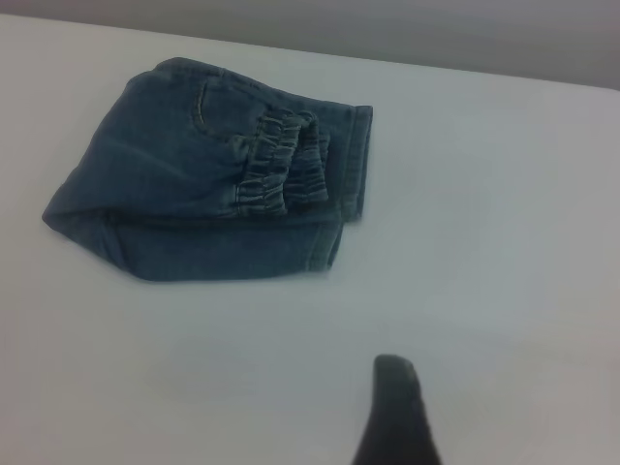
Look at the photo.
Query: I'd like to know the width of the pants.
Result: 0.273 meters
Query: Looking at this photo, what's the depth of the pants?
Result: 0.548 meters
